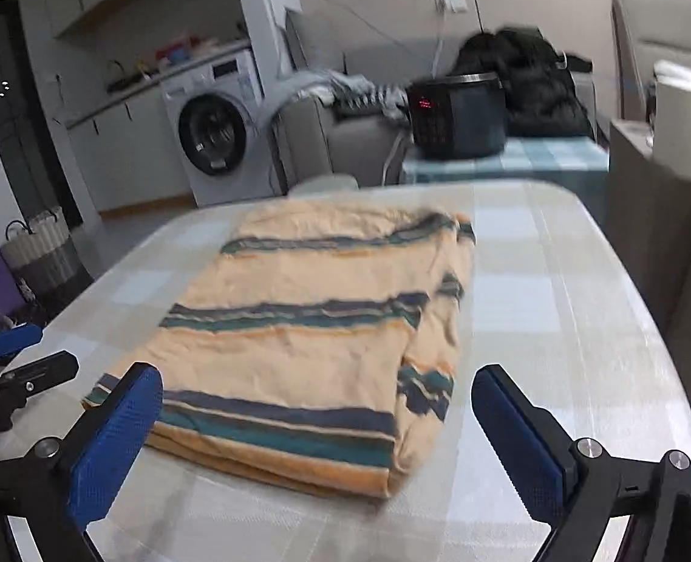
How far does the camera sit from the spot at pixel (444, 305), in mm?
295 millimeters
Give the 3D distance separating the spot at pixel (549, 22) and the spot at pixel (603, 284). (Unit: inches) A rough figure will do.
107 inches
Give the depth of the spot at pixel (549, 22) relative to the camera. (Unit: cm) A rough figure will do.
188 centimeters
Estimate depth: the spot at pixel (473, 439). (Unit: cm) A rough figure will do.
20 centimeters
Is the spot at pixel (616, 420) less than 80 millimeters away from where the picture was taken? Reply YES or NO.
NO
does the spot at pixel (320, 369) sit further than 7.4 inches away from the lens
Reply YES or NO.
YES
